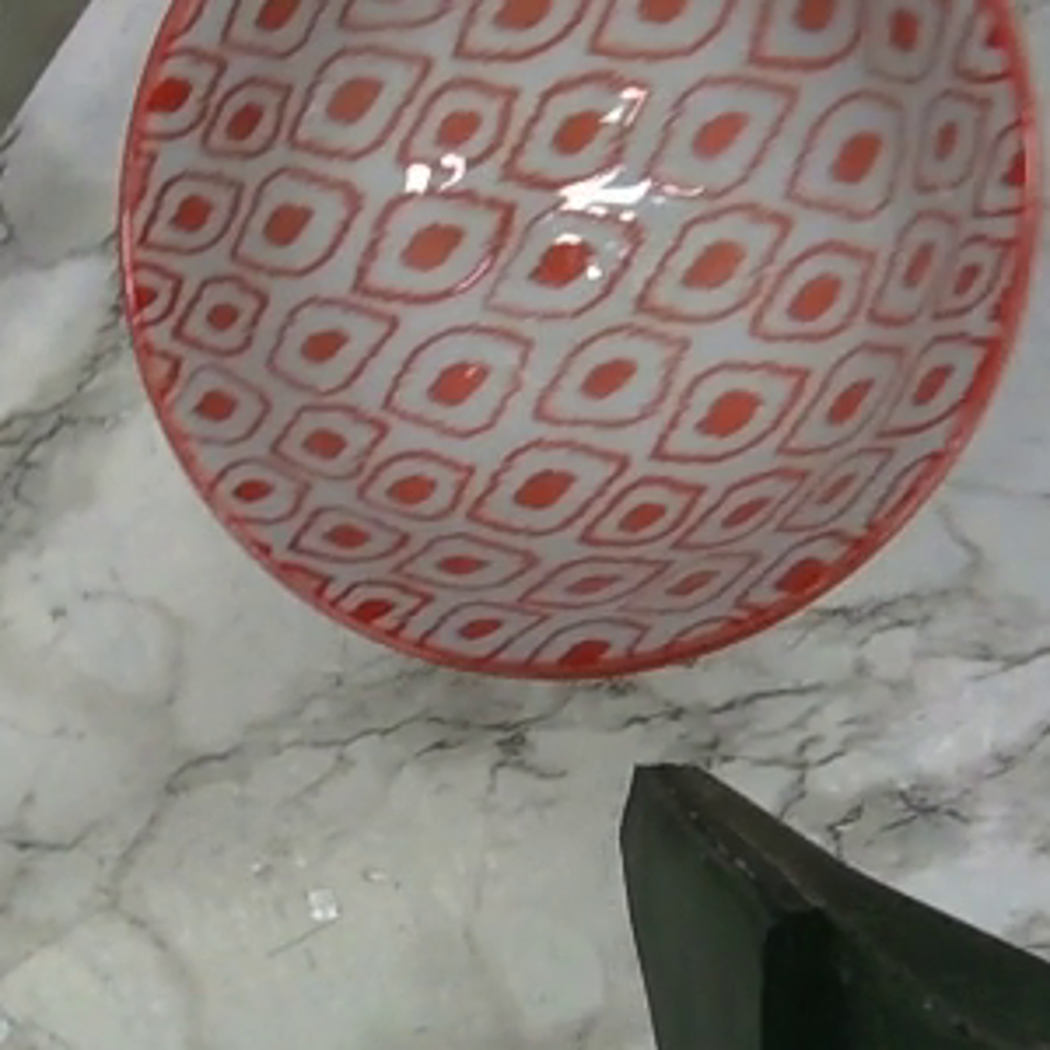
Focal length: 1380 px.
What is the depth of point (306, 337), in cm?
21.8
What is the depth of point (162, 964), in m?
0.293
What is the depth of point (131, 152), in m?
0.190
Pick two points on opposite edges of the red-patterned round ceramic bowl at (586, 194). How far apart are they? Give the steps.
Real size: about 11.6 cm
Edge pixels: (124, 227), (1034, 227)
Size in pixels = 1034 - 124 = 910 px
